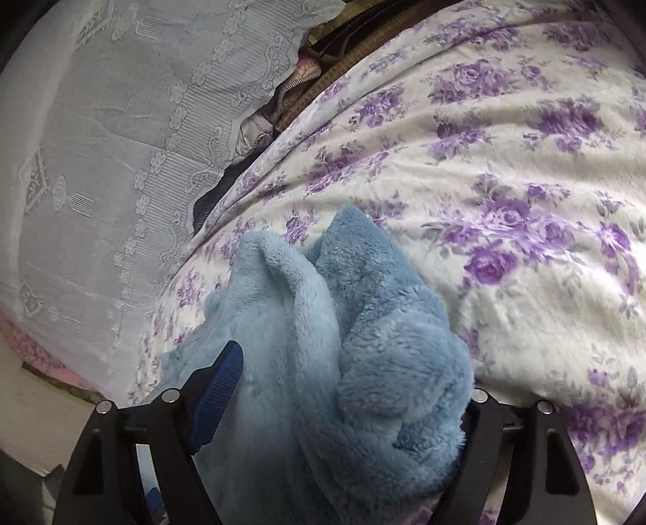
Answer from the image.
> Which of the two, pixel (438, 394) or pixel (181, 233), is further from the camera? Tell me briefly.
Pixel (181, 233) is the farther one.
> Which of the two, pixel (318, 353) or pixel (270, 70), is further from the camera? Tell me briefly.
Pixel (270, 70) is the farther one.
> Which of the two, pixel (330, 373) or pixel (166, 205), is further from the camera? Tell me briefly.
Pixel (166, 205) is the farther one.
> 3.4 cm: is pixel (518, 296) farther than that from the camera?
yes
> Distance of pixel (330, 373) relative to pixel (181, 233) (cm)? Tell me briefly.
Around 60.9 cm, point to point.
